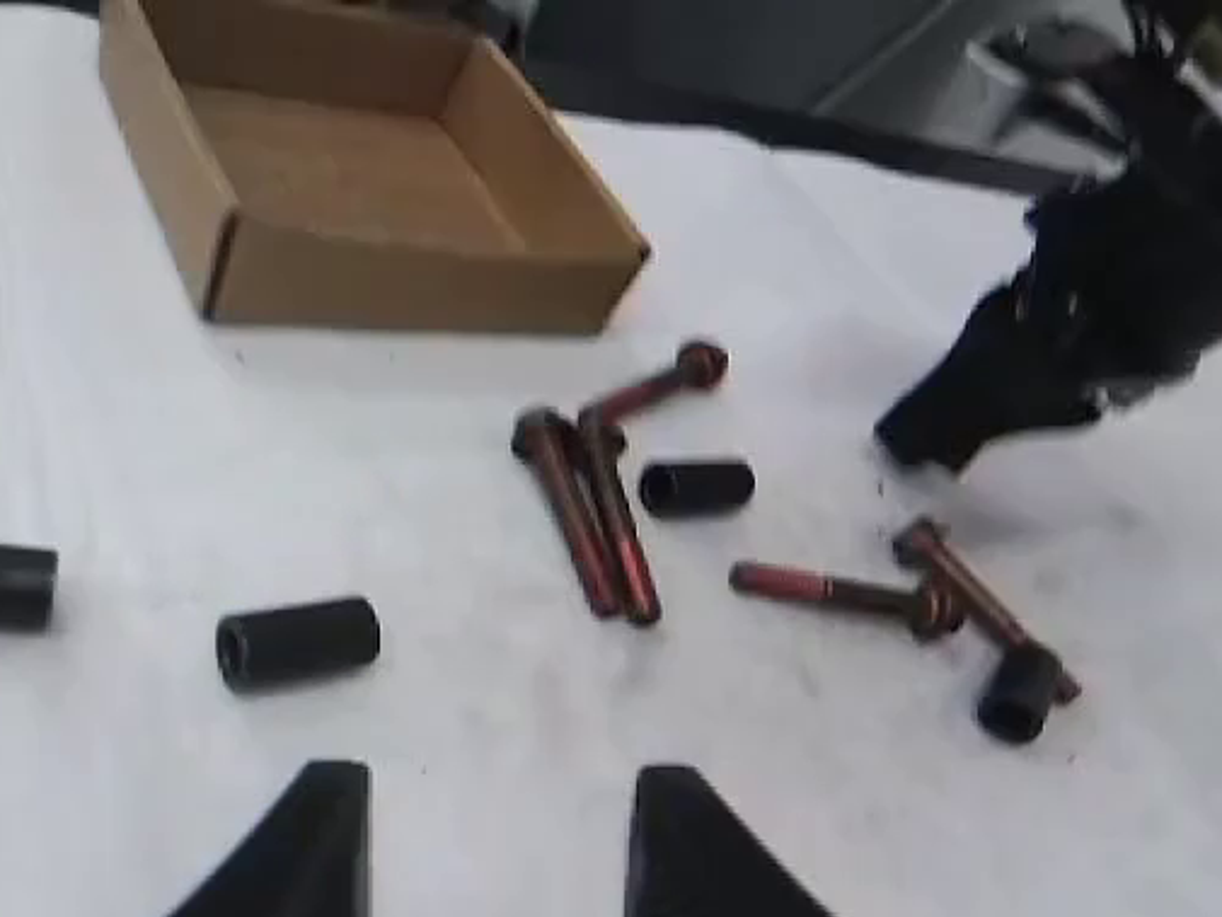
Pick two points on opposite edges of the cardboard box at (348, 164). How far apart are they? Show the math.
Physical size ≈ 16.0 cm
Opposite edges: (134, 157), (593, 172)
Size in the image = √((593 − 134)² + (172 − 157)²) = 459 px
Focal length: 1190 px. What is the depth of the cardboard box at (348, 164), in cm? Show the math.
Distance from the camera = focal length × physical size / size in the image = 1190 × 16.0 / 459 = 41.5 cm
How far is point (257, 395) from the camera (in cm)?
34.1
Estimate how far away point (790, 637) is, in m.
0.353
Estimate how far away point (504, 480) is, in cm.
35.5
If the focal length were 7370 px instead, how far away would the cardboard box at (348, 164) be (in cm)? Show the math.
Distance from the camera = focal length × physical size / size in the image = 7370 × 16.0 / 459 = 256.9 cm
